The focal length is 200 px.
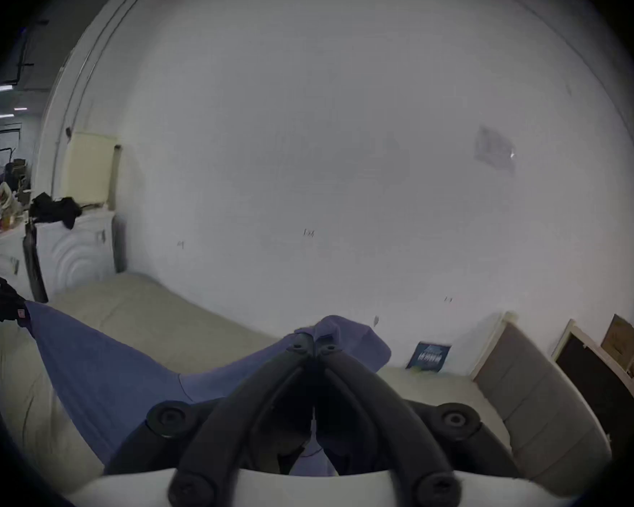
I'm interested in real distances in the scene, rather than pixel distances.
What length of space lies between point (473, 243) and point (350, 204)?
511mm

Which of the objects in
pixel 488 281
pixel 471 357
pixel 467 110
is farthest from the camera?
pixel 471 357

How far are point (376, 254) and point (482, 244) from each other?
44.4cm

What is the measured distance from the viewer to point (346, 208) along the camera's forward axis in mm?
711

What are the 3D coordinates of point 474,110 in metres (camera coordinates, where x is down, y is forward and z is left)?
(-0.564, 0.520, -0.631)

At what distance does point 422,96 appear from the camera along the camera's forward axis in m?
0.56

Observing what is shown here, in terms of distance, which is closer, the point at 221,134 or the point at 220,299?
the point at 221,134

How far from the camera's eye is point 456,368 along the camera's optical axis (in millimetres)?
742

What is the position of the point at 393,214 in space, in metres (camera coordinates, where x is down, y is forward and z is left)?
(-0.138, 0.685, -0.271)

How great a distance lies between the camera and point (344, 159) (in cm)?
67.3

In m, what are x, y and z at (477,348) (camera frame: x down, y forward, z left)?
(0.463, 0.716, -0.763)

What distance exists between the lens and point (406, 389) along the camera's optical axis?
626mm

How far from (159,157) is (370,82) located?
1.10m

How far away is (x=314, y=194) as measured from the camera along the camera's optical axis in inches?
28.36

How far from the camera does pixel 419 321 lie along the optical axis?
74.6 centimetres

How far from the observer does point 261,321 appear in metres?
0.87

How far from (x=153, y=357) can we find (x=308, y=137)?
973mm

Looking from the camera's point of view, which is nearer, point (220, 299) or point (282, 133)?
point (282, 133)

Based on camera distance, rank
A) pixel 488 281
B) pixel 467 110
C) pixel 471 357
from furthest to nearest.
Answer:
pixel 471 357
pixel 488 281
pixel 467 110

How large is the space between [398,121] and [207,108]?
0.84 m

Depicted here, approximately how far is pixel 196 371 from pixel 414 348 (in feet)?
2.81

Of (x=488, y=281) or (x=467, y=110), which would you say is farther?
(x=488, y=281)

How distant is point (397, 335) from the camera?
77.4 centimetres
